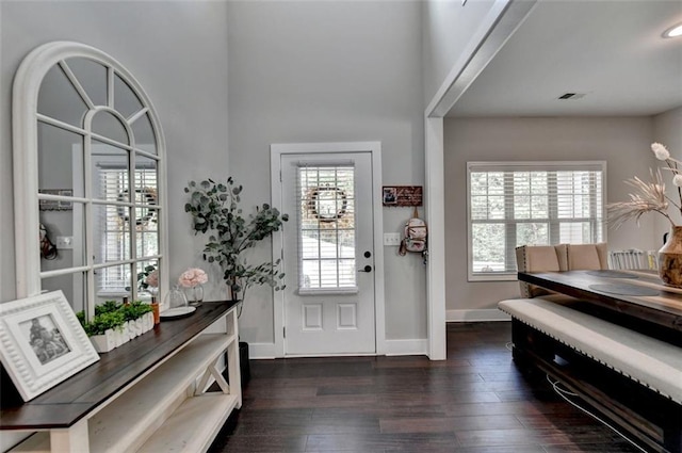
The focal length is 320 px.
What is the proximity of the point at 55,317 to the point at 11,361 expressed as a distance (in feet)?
0.66

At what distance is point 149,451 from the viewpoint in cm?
157

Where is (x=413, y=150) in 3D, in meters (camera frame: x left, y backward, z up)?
(-0.73, -3.15, 0.75)

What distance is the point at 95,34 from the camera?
1.55 m

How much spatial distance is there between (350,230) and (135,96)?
1.99 metres

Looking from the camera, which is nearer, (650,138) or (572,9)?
(572,9)

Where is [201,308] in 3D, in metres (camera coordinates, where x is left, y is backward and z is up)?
(0.94, -2.13, -0.55)

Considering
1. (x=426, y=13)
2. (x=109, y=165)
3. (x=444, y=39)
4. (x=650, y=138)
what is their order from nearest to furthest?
(x=109, y=165), (x=444, y=39), (x=426, y=13), (x=650, y=138)

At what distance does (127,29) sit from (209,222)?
4.29 feet

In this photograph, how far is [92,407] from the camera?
98 centimetres

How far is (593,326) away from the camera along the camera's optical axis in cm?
222

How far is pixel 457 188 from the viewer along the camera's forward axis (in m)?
4.20

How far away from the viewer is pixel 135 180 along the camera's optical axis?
71.3 inches

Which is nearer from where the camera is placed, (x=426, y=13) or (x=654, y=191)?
(x=654, y=191)

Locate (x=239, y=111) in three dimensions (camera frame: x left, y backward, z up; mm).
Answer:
(1015, -3160, 1148)

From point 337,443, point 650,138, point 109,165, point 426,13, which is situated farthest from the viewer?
point 650,138

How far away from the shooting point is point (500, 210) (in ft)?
13.9

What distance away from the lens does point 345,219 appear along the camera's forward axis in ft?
10.3

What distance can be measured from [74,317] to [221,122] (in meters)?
2.20

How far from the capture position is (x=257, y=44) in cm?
315

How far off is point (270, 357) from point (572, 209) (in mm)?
4245

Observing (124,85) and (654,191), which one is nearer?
(124,85)

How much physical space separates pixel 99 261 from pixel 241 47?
254cm
